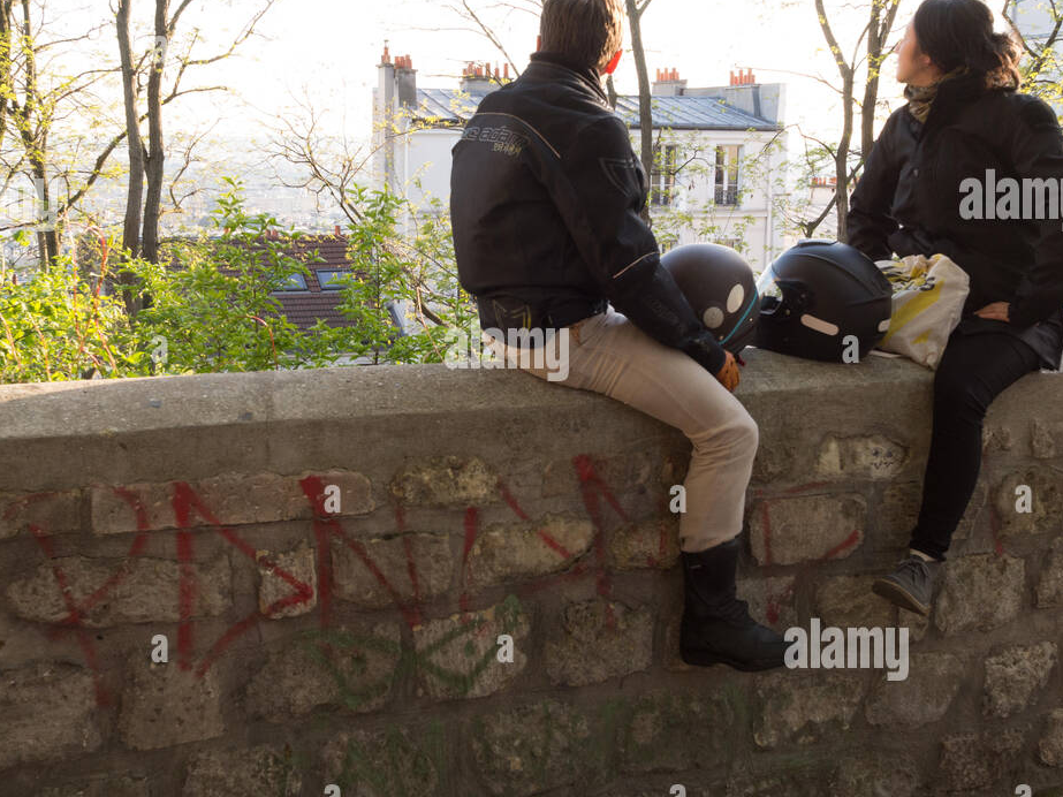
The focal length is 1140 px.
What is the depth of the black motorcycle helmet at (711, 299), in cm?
309.6
